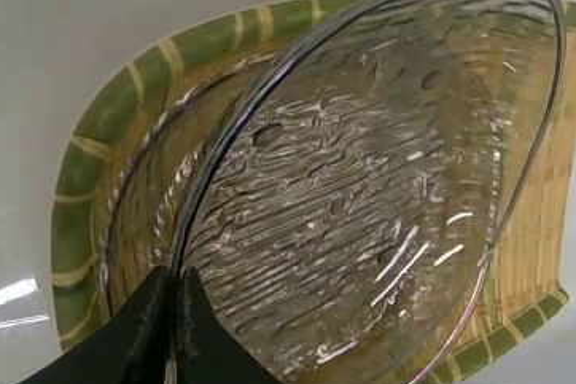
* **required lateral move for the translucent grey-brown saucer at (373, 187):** Right.
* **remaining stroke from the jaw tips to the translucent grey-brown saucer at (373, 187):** 4 centimetres.
